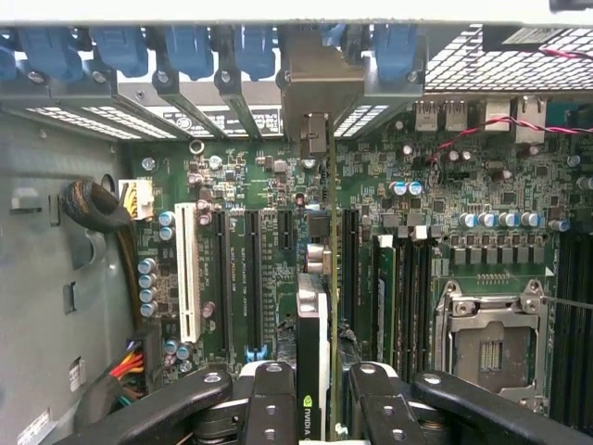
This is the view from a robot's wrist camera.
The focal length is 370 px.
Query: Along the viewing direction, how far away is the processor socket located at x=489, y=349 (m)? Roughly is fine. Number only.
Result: 0.24
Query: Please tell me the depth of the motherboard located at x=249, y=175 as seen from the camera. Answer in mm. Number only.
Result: 229
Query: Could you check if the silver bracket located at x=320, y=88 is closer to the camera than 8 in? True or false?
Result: True
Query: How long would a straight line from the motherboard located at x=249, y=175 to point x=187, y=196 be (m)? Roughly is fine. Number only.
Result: 0.04
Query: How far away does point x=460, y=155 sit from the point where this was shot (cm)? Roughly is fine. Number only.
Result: 22
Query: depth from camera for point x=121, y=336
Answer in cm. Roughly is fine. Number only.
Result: 22
